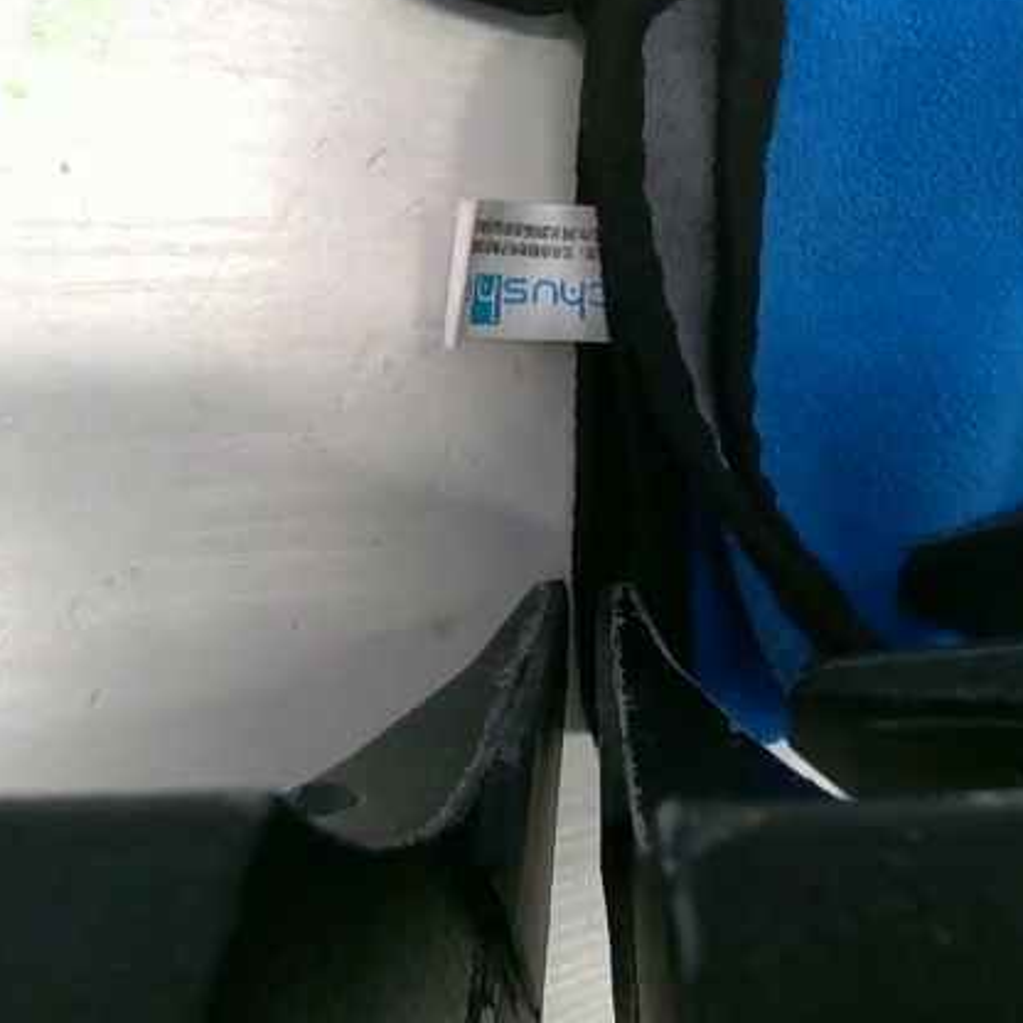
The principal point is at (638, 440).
Question: With the camera at the origin and axes x right, y down, z forward, what are the coordinates of the small white label in mm?
Answer: [-16, -27, 143]

